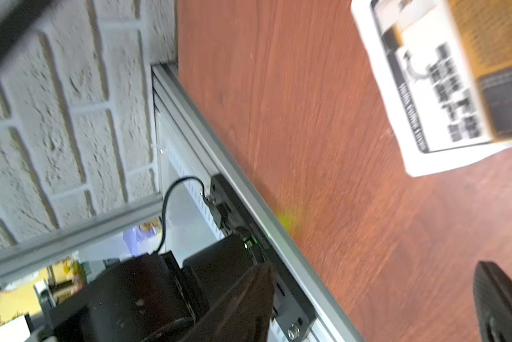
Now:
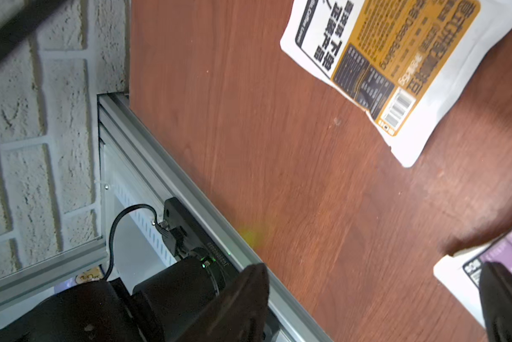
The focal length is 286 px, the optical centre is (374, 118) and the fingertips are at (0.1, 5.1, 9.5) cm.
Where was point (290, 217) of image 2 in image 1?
[332, 220]
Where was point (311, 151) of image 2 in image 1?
[358, 159]
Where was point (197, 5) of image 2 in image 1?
out of view
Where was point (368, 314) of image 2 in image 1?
[409, 334]
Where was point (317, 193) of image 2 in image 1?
[362, 203]
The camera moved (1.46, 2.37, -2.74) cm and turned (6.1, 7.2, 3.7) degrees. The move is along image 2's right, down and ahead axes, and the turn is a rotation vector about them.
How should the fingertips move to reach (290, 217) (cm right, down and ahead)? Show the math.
In image 1: (332, 220)
Lens distortion: small
Corrected for the turn = (332, 220) rotated by (-6.1, -7.2, -3.7) degrees = (300, 263)
Shift in y = 263 - 217 = 46 px
Pixels from centre = 263 - 118 = 145 px
Depth = (focal length * move down - pixels from centre * move ahead) / shift = (286 * 2.37 - 145 * (-2.74)) / 46 = (677.82 - (-397.3)) / 46 = 1075.12 / 46 = 23.4 cm
Right of the camera: about -6.9 cm
Down from the camera: about 7.6 cm
From the fingertips = (right, down, depth) - fingertips = (-6.9, 7.6, 23.4) - (0.1, 5.1, 9.5) = (-7.0, 2.5, 13.9) cm
Is that point where the fingertips would close? no
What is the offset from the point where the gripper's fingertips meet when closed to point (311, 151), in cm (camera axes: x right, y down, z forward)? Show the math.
In image 1: (358, 159)
Lens distortion: small
Corrected for the turn = (358, 159) rotated by (-6.1, -7.2, -3.7) degrees = (325, 194)
Shift in y = 194 - 151 = 43 px
Pixels from centre = 194 - 118 = 76 px
Depth = (focal length * move down - pixels from centre * move ahead) / shift = (286 * 2.37 - 76 * (-2.74)) / 43 = (677.82 - (-208.24)) / 43 = 886.06 / 43 = 20.6 cm
Right of the camera: about -4.5 cm
Down from the camera: about 2.2 cm
From the fingertips = (right, down, depth) - fingertips = (-4.5, 2.2, 20.6) - (0.1, 5.1, 9.5) = (-4.6, -2.9, 11.1) cm
Is that point where the fingertips would close? no
